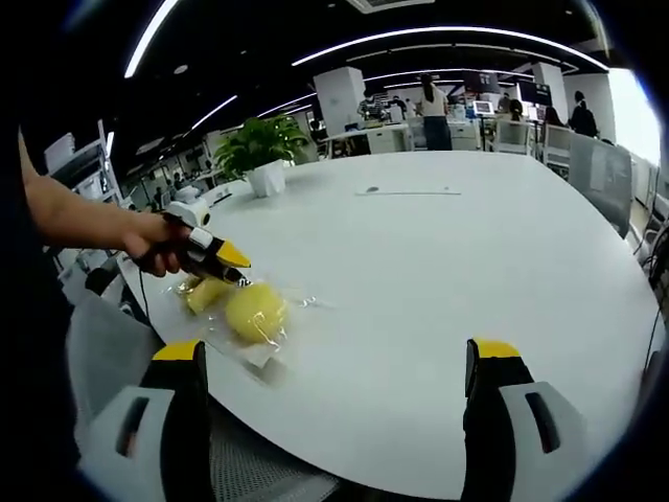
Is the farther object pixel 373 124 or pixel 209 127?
pixel 209 127

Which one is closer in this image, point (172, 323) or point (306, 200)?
point (172, 323)

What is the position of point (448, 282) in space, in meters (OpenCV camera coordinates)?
(0.149, 0.048, 0.262)

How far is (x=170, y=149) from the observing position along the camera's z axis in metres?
4.672

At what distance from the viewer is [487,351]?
7.3 cm

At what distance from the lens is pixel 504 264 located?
25.4cm

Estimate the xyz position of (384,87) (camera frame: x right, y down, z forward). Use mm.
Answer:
(1455, -4833, 5290)

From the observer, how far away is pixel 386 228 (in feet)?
1.363

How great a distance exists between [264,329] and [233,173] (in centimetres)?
76.5

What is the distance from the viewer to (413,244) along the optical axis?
1.156 ft

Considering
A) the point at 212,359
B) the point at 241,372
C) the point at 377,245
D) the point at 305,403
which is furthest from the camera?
the point at 377,245

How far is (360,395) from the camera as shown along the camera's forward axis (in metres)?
0.171

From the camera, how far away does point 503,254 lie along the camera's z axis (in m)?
0.270

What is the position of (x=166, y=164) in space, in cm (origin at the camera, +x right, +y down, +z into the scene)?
(-488.8, -237.0, 464.0)

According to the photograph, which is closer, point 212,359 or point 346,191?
point 212,359

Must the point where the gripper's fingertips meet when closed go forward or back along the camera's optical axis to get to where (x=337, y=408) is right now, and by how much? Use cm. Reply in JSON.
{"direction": "forward", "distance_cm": 3.7}

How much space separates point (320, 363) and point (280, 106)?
21.611ft

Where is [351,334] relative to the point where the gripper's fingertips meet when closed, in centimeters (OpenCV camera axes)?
(0.7, 4.4, 11.0)

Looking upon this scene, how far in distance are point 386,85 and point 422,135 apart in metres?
4.317

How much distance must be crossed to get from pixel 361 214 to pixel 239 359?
38.1 cm

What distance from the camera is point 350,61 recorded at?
4004 mm

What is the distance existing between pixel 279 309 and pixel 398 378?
15.5 centimetres

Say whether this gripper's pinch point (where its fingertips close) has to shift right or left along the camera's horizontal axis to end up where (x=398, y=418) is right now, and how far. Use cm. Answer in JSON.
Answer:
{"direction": "right", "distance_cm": 4.3}

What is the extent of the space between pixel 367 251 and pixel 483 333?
0.226 metres

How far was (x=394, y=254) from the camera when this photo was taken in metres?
0.342

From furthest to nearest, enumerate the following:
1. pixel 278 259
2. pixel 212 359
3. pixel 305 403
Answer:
pixel 278 259 > pixel 212 359 > pixel 305 403

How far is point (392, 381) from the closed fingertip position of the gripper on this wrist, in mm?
97
